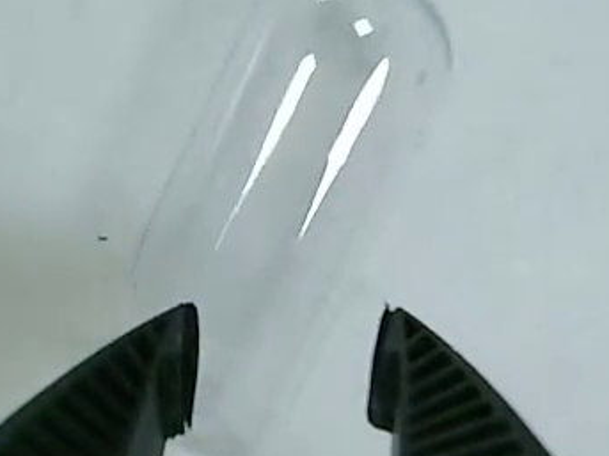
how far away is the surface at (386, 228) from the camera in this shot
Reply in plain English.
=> That's 19.3 cm.
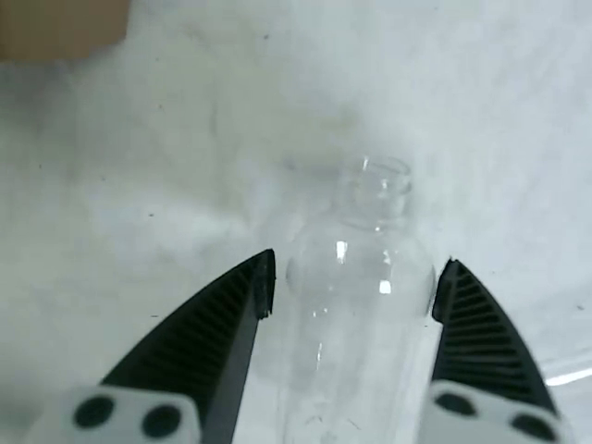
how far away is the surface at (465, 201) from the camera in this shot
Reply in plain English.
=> That's 13.7 cm.
